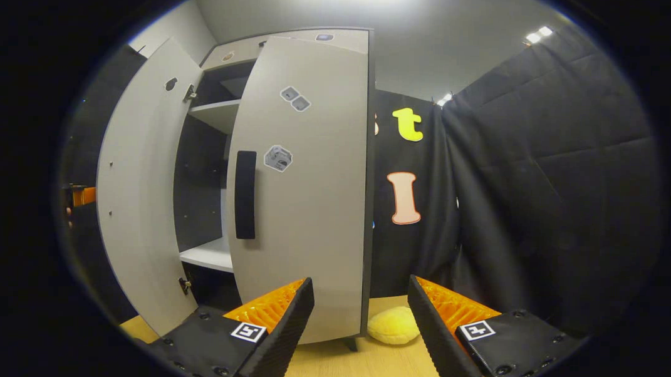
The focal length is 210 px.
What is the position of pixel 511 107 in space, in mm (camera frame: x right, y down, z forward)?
(701, -397, 519)

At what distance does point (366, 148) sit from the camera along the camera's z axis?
0.354 m

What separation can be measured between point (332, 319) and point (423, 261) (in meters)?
0.800

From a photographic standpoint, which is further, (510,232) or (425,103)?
(425,103)

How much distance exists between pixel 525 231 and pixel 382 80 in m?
1.264

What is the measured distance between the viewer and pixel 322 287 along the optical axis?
0.316m

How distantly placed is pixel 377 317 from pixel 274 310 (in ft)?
1.846

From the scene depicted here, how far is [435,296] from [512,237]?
825mm

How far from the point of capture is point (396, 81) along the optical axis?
1.131 metres

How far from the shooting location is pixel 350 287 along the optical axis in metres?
0.336

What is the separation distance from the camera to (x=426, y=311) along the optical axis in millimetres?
88

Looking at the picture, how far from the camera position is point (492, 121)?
65.3 cm

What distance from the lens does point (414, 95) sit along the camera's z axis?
1119 millimetres

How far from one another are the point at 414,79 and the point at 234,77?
45.47 inches

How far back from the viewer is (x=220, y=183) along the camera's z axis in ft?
2.056

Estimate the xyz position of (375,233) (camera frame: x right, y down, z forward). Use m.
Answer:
(0.193, 0.252, 0.941)

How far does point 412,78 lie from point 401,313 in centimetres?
151.4

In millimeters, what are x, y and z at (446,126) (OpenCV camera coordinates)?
(658, -436, 1032)

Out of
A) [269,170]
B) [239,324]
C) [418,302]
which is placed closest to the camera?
[239,324]

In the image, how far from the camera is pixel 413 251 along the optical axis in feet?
3.129

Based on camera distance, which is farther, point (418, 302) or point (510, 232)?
point (510, 232)

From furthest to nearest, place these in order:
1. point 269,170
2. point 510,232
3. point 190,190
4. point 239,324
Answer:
point 510,232 → point 190,190 → point 269,170 → point 239,324
